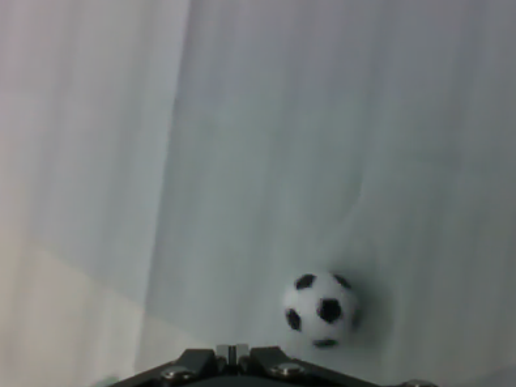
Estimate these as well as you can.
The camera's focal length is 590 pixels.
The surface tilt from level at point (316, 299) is 9°.
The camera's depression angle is 85°.
